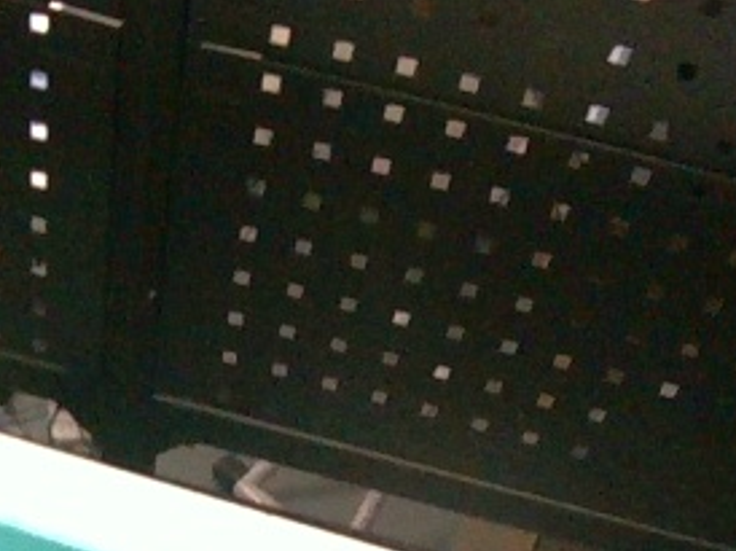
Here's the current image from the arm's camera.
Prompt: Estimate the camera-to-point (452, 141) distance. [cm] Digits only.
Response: 65.1

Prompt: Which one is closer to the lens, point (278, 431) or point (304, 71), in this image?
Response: point (304, 71)

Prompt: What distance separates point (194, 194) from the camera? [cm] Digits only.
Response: 70.2

